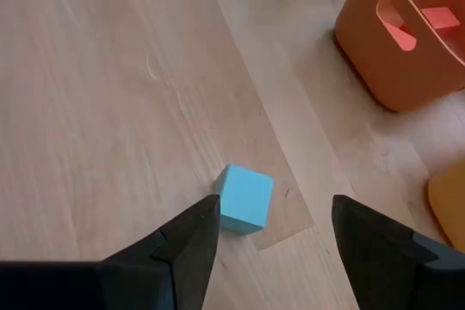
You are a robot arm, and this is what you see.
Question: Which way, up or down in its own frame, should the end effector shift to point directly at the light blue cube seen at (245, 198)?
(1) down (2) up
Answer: (1) down

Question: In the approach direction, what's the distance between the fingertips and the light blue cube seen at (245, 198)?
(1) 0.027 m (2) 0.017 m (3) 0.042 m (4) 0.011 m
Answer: (3) 0.042 m

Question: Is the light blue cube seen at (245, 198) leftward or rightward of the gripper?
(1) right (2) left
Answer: (2) left

